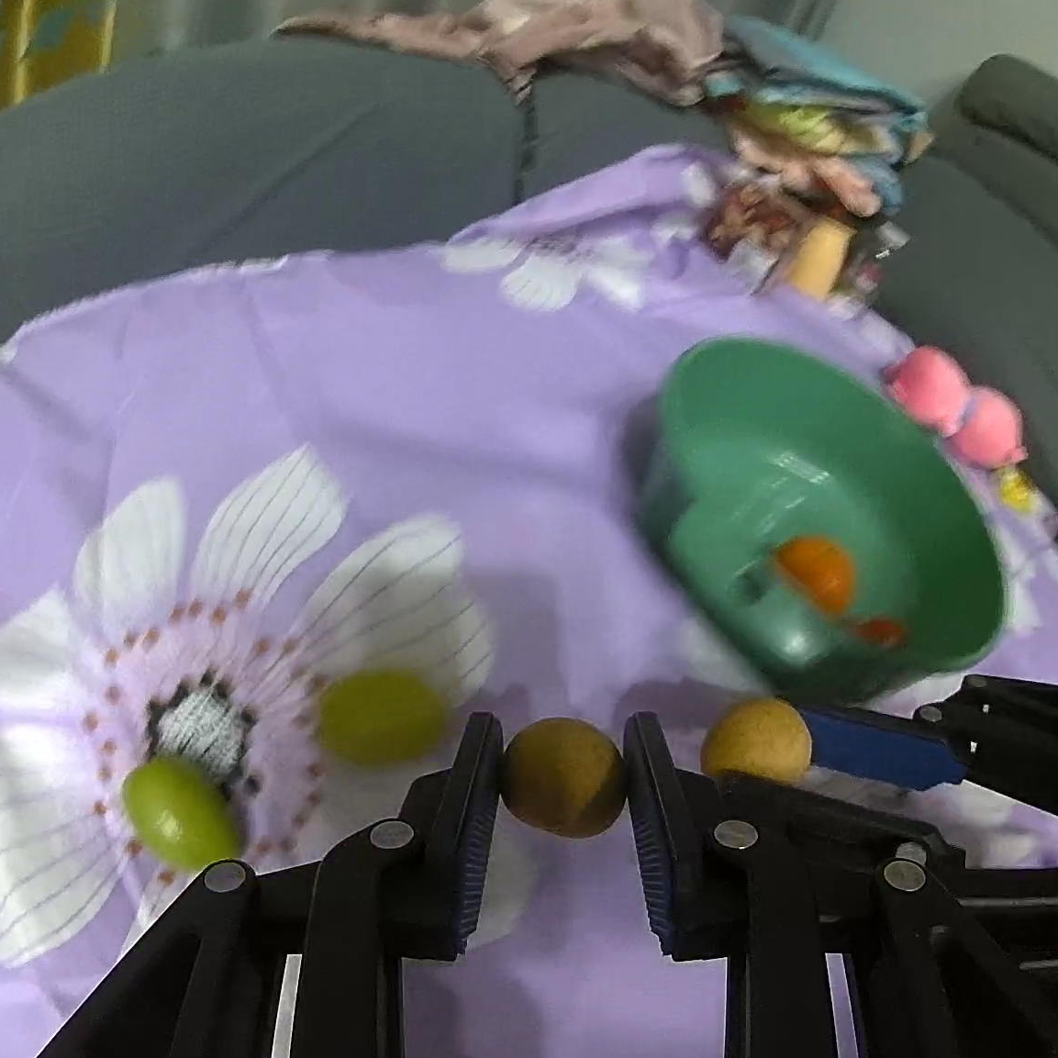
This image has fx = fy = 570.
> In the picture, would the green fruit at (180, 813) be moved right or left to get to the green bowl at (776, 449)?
Right
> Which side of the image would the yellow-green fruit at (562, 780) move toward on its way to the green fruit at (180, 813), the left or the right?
Left
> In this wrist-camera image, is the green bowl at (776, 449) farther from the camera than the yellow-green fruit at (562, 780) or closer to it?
Farther
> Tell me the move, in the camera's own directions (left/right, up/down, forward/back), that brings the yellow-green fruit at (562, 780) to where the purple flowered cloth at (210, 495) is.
154 millimetres to the left, 77 millimetres up, 102 millimetres forward
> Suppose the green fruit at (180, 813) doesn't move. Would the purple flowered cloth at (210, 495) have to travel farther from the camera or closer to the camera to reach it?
Closer
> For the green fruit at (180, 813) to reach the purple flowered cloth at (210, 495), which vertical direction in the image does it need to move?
Up
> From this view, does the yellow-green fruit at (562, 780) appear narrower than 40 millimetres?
Yep
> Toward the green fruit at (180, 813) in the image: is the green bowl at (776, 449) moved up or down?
Down
